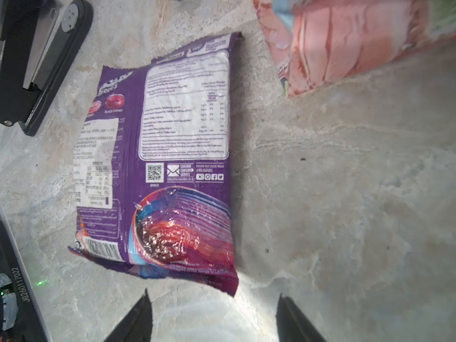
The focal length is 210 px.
Question: If the aim is to nudge the black stapler so it ends up further from the purple packet at x=152, y=164, should the gripper contact the black stapler on its left or right side from the camera's perspective?
Answer: right

Question: A tray lid slides in from the camera's right side. Which is hidden last: the purple packet at x=152, y=164 or the black stapler?
Answer: the black stapler

